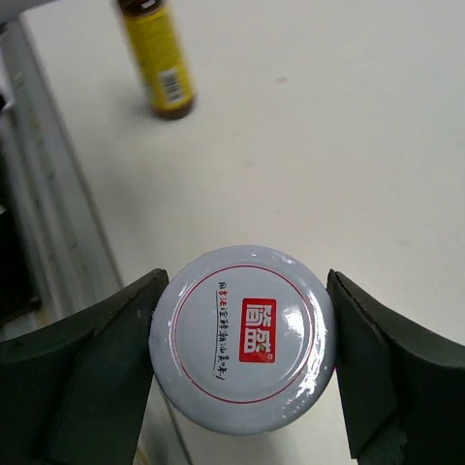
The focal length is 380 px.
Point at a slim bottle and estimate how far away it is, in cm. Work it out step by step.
Pixel: (154, 41)
Edge pixels: (139, 62), (180, 49)
Apparent size = √((180 - 139)² + (62 - 49)²) = 43 px
True size ≈ 3.5 cm
Depth = focal length · true size / apparent size = 380 · 3.5 / 43 = 30.9 cm
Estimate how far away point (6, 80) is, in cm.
38.3
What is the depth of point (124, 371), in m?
0.102
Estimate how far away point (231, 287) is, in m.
0.125
